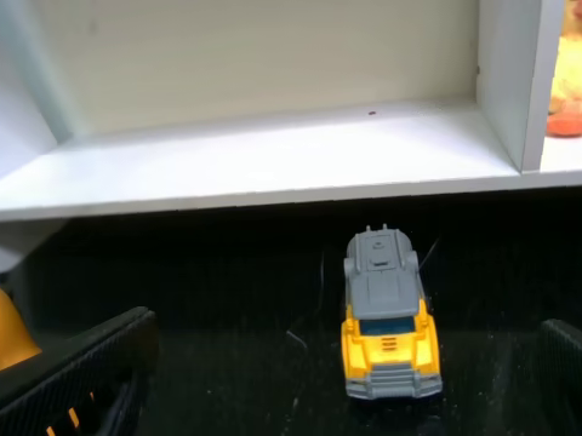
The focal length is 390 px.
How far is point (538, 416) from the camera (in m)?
0.226
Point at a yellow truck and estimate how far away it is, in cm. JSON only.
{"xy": [388, 326], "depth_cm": 22.9}
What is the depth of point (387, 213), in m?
0.425
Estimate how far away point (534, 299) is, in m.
0.297
